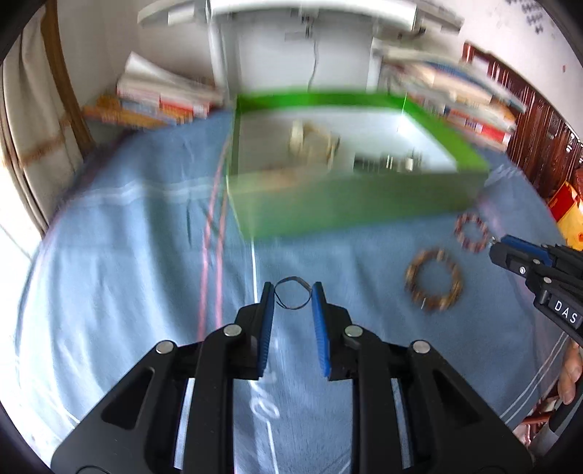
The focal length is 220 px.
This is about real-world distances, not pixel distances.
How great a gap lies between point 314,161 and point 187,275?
194 millimetres

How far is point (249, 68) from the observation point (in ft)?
1.413

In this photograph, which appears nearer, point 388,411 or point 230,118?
point 388,411

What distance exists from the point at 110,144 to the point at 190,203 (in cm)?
37.1

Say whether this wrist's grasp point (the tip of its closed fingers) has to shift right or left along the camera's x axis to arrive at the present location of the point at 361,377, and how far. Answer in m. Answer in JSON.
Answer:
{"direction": "right", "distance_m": 0.020}

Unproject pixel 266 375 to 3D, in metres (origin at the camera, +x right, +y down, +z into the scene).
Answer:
(-0.017, 0.101, 0.135)

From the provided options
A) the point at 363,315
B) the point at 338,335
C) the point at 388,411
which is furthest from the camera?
the point at 363,315

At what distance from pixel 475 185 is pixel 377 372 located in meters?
0.245

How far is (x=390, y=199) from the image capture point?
183 millimetres

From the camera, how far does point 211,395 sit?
0.143 feet

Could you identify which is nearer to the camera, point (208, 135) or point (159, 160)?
point (159, 160)

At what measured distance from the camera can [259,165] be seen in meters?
0.267

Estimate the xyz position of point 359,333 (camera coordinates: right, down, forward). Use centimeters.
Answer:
(2.4, 3.6, 7.0)

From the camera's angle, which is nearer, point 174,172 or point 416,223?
point 416,223

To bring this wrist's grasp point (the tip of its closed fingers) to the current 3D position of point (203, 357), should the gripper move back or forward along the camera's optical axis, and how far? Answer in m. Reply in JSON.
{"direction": "back", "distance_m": 0.073}

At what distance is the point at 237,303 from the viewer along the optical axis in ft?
0.556

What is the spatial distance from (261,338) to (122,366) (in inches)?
6.48

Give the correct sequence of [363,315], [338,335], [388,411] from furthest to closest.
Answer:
[363,315] > [338,335] > [388,411]

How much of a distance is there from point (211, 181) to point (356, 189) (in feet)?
0.586

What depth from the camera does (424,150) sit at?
290 millimetres

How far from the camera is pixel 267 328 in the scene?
83mm

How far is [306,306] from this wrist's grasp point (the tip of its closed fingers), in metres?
0.046

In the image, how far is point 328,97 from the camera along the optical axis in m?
0.287

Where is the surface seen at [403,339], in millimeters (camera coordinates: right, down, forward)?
(88, 85, 145)

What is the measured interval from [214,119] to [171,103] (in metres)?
0.101

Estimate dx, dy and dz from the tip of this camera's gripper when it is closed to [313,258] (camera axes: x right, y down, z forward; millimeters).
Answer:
(19, -11, 64)

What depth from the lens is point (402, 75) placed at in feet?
0.986
